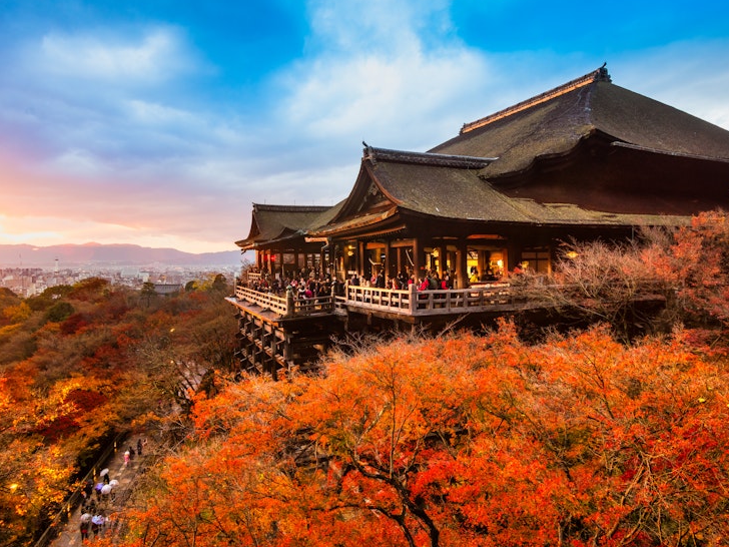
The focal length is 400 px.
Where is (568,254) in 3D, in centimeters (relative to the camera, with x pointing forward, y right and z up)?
(1588, 773, 74)

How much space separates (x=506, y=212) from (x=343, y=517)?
11.2m

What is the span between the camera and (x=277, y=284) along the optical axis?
886 inches

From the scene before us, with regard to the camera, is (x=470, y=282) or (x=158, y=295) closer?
(x=470, y=282)

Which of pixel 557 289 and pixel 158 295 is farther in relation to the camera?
pixel 158 295

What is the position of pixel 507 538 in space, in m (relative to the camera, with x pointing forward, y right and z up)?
(8.55, 2.84, -5.35)

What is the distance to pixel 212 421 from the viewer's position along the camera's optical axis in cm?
1648

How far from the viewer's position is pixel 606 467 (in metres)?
8.10

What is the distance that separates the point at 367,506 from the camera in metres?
8.46

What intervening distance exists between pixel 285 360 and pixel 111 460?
1531 cm

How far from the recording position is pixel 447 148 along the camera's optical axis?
31.0 metres

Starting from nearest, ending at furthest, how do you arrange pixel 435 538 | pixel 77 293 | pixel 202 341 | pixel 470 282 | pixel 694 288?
1. pixel 435 538
2. pixel 694 288
3. pixel 470 282
4. pixel 202 341
5. pixel 77 293

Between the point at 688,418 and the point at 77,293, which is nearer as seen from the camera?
the point at 688,418

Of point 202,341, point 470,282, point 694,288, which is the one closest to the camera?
point 694,288

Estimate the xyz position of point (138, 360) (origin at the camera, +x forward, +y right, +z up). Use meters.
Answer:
(27.34, -15.94, -6.05)

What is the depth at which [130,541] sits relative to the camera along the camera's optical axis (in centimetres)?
1247

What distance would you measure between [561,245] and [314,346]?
11.0 meters

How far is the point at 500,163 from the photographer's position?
19246 mm

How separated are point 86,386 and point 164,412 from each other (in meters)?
5.17

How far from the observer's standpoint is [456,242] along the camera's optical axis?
16.4 metres

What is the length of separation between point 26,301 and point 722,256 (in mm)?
71381

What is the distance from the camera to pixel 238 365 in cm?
3013

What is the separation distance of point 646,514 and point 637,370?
3.05m
